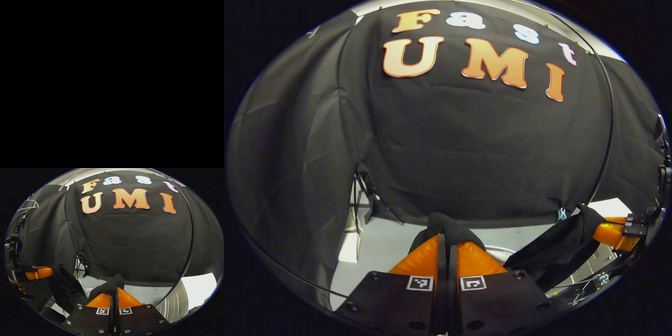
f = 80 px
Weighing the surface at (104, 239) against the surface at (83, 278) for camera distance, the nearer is the surface at (104, 239).
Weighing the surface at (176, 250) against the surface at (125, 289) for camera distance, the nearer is the surface at (176, 250).
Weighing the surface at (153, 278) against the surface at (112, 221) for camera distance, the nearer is the surface at (112, 221).
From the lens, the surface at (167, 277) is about 820 millimeters away.
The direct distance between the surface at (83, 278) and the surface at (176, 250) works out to 1523 millimeters.
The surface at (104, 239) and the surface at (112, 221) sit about 260 millimeters from each other.
